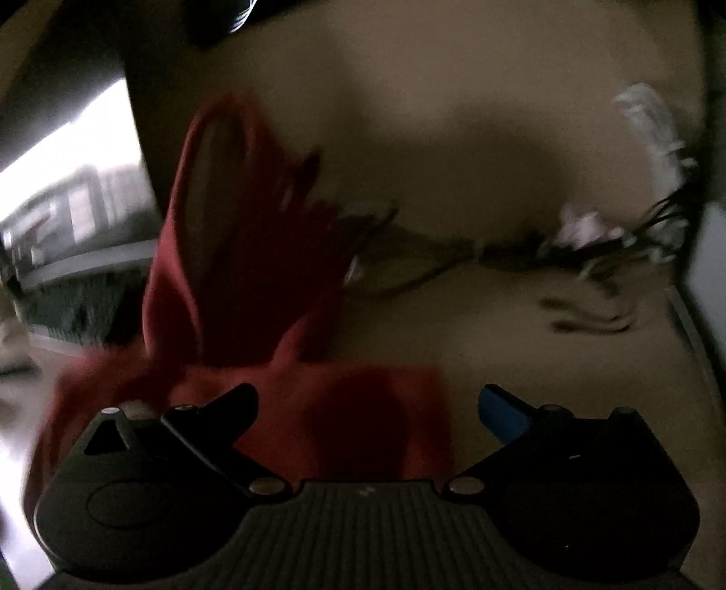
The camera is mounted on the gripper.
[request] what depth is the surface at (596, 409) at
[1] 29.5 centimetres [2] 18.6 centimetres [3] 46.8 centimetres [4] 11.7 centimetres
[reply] [2]
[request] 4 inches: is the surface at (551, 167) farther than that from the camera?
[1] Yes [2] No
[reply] [1]
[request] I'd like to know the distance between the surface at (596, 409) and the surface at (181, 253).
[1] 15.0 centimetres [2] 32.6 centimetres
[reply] [2]
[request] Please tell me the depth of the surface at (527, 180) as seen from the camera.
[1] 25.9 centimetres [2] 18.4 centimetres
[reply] [1]
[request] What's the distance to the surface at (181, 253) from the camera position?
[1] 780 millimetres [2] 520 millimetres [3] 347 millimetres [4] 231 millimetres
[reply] [4]
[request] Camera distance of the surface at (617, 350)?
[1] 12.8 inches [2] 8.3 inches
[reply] [2]
